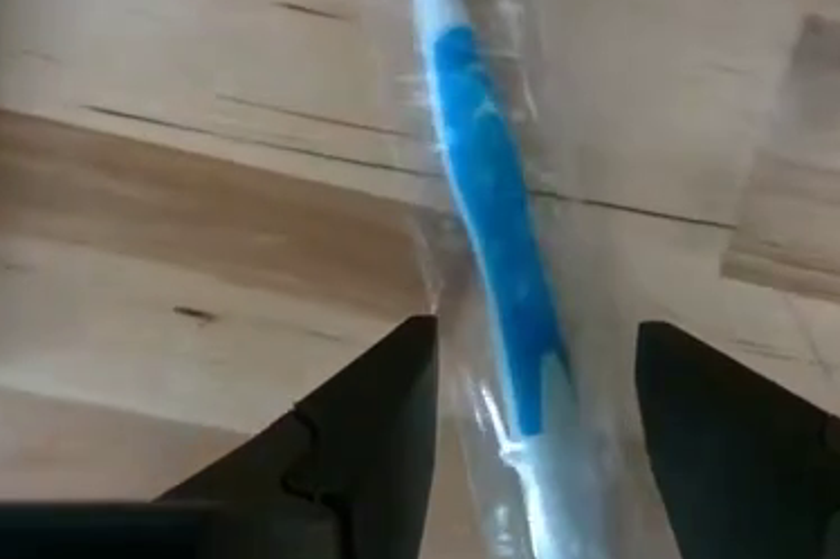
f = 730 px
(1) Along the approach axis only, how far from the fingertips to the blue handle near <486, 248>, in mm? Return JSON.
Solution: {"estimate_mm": 8}
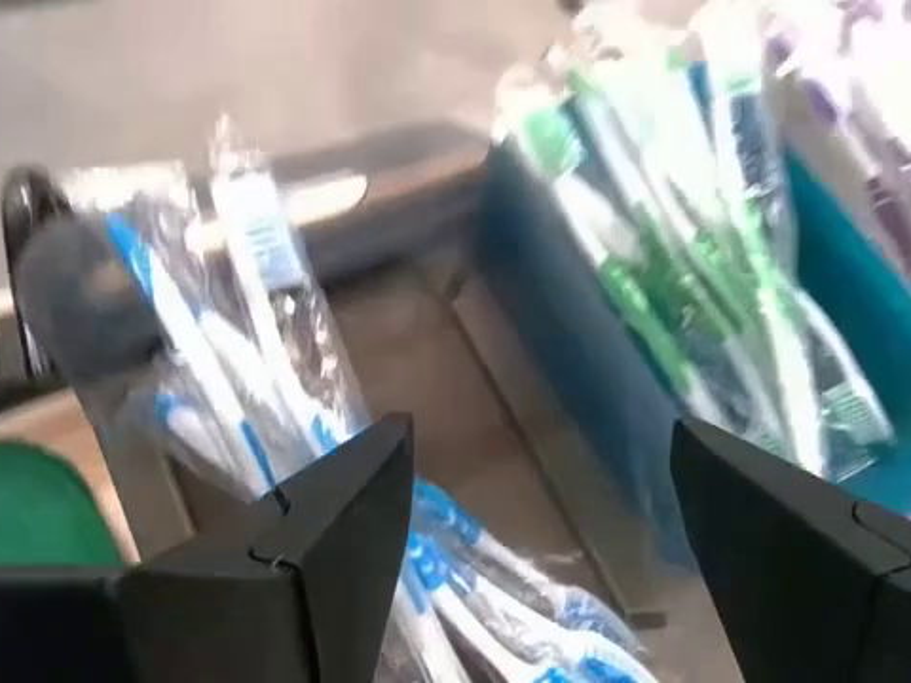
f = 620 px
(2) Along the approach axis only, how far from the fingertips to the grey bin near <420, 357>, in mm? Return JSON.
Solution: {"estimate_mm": 137}
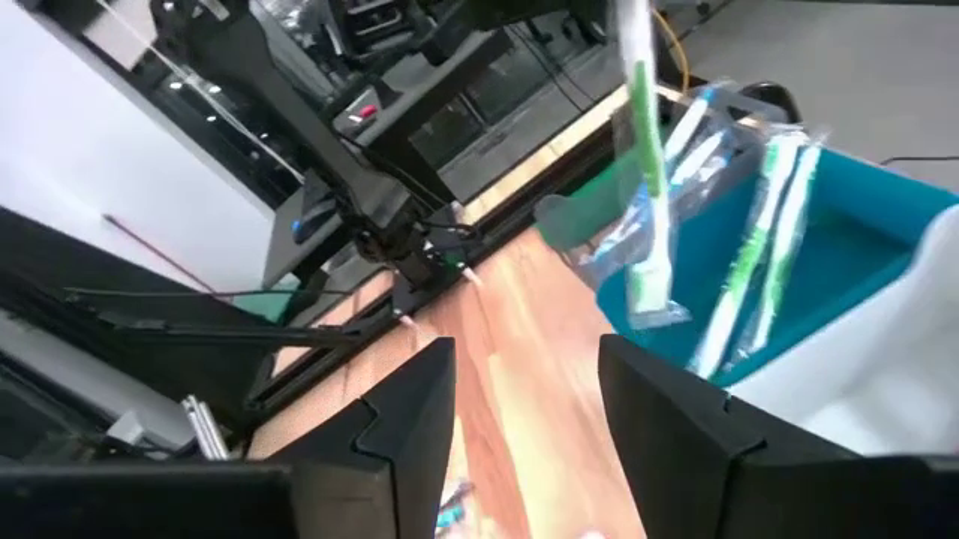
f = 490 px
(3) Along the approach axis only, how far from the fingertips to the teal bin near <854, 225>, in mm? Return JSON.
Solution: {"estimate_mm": 223}
